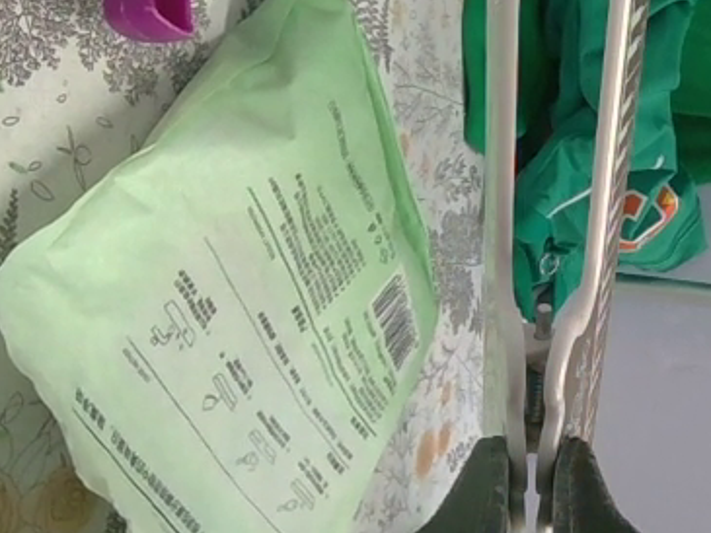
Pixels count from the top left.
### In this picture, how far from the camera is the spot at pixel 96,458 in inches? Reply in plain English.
The z-distance from the camera to the spot at pixel 96,458 is 12.1 in.

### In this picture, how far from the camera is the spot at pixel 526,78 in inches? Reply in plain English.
The z-distance from the camera to the spot at pixel 526,78 is 26.6 in.

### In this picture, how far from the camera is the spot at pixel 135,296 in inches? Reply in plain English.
The z-distance from the camera to the spot at pixel 135,296 is 12.4 in.

